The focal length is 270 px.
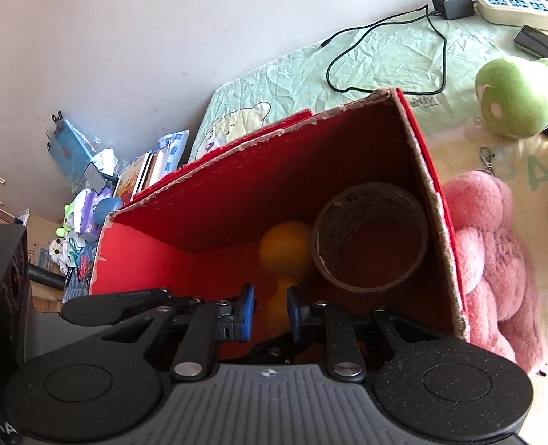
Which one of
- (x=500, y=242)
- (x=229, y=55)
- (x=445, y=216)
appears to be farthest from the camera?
(x=229, y=55)

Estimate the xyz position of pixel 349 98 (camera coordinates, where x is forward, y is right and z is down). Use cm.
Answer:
(30.6, 9.5, -15.5)

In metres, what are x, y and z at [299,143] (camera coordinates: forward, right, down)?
(0.158, 0.015, -0.047)

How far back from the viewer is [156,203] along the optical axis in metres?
0.227

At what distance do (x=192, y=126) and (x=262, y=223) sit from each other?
1.557 feet

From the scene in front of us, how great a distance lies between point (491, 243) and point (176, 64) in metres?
0.582

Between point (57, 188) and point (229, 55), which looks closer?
point (229, 55)

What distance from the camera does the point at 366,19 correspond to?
347mm

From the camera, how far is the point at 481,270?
11.4 centimetres

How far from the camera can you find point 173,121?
1.989 feet

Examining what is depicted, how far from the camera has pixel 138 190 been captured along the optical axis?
503mm

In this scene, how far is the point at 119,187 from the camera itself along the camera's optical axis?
55.7 cm

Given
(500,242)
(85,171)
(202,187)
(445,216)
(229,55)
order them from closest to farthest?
(445,216) → (500,242) → (202,187) → (229,55) → (85,171)

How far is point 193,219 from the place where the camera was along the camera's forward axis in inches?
9.93

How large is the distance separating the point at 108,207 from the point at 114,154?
1.088 ft

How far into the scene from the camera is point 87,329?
111 mm

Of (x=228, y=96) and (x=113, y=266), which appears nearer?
(x=113, y=266)

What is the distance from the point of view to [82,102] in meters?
0.524

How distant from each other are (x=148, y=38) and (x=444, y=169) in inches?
21.46

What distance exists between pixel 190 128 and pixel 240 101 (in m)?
0.234

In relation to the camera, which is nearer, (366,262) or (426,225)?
(426,225)

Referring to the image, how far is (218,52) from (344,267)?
459 mm

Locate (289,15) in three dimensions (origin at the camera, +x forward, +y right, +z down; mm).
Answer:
(365, 29, -355)
